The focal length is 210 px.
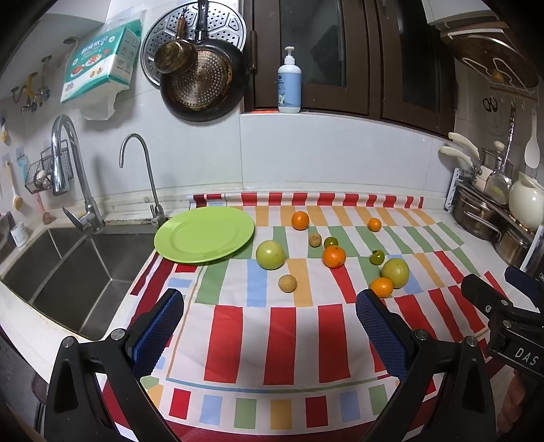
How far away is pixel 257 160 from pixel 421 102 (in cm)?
59.7

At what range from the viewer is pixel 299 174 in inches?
21.61

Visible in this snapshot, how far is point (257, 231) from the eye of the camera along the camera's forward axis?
0.464 meters

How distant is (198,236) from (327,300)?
298 mm

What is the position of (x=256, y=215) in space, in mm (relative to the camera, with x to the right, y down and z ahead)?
(-32, -39, 524)

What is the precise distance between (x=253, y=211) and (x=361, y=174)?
0.326 m

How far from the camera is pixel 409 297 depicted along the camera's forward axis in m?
0.280

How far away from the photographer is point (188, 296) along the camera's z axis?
299 mm

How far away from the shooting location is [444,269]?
325 millimetres

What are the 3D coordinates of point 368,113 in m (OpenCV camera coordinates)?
(0.298, -0.358, 0.509)

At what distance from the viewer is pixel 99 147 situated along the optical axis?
47.2cm

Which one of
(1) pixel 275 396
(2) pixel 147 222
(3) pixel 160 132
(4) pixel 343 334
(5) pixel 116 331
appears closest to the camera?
(5) pixel 116 331

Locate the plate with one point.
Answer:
(203, 234)

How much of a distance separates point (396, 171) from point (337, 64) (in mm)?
368

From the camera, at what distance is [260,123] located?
0.476 m

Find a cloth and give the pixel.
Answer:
[283, 339]

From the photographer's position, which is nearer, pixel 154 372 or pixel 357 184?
pixel 154 372

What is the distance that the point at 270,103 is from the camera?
0.504 m

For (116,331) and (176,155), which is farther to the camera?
(176,155)
